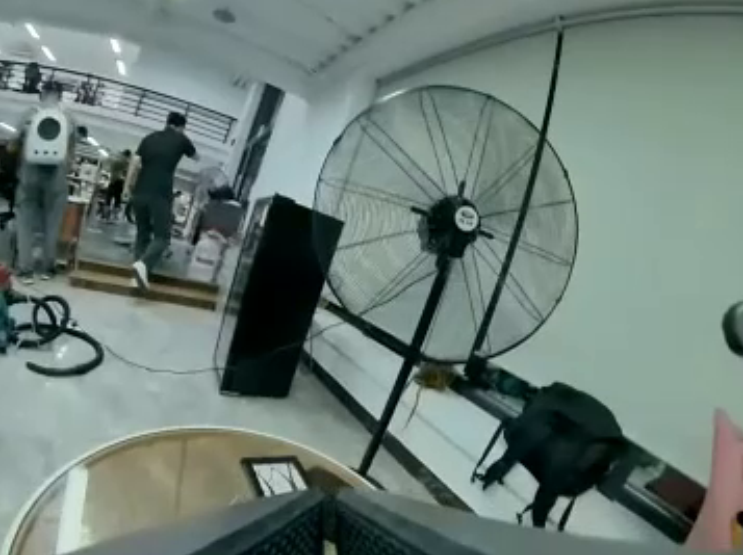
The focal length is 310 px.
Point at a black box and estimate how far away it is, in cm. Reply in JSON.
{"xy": [277, 298], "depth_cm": 174.0}
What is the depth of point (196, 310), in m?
3.357
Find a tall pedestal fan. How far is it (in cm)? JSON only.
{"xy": [448, 223], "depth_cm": 87.1}
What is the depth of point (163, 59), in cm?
378.7
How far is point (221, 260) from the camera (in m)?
4.085
